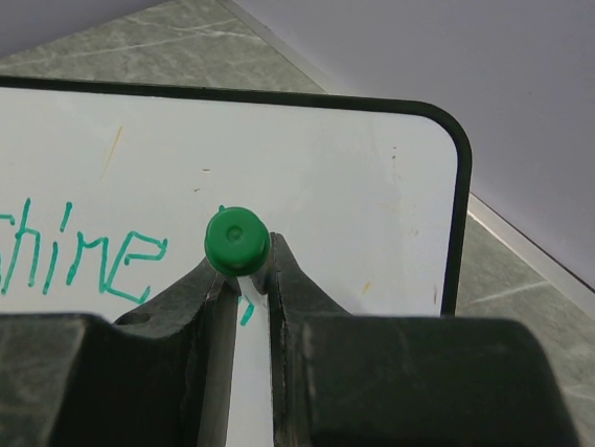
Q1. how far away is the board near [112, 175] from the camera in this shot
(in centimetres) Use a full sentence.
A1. The estimated depth of the board near [112, 175] from the camera is 19.5 cm.

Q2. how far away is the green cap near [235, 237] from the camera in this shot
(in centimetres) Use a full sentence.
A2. The estimated depth of the green cap near [235, 237] from the camera is 9.5 cm.

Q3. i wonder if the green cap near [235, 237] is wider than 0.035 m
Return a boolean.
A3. False

